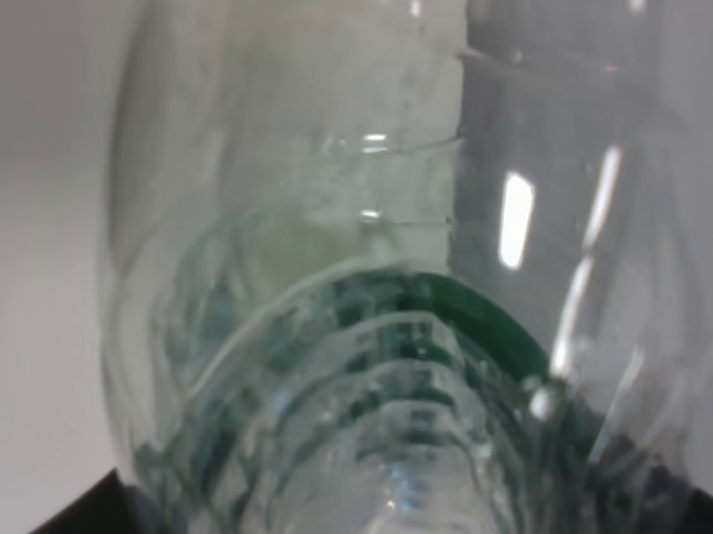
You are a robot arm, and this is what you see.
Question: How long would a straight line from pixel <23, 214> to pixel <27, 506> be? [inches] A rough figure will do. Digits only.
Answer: 4

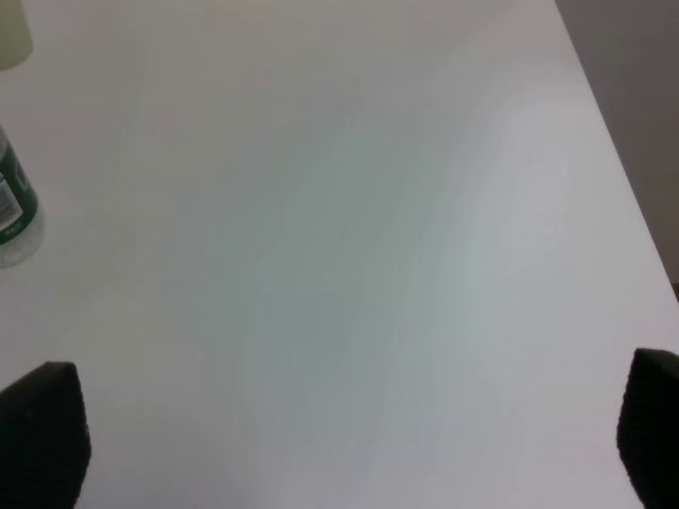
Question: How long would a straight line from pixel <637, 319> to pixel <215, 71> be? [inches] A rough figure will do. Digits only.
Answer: 15

